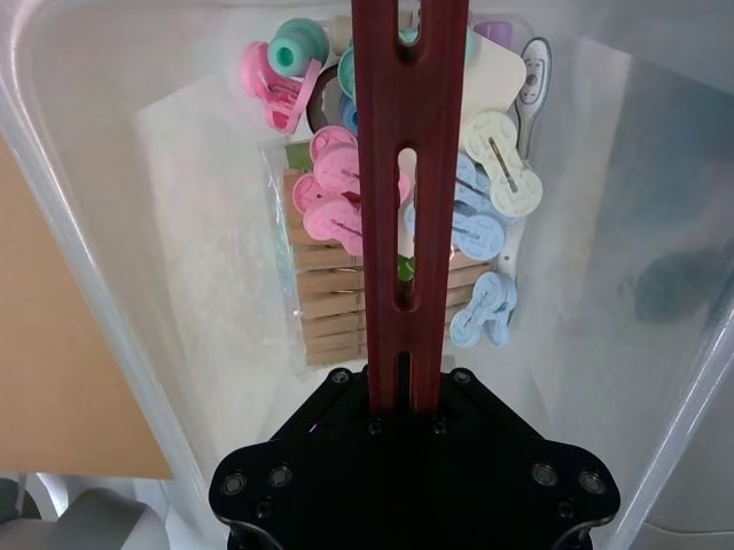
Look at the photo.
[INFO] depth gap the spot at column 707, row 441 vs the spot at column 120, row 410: 555 millimetres
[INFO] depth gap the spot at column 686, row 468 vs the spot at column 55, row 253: 660 millimetres
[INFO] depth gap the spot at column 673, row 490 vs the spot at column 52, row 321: 662 millimetres
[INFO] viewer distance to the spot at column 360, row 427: 123 millimetres
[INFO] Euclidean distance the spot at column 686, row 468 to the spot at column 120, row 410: 1196 millimetres
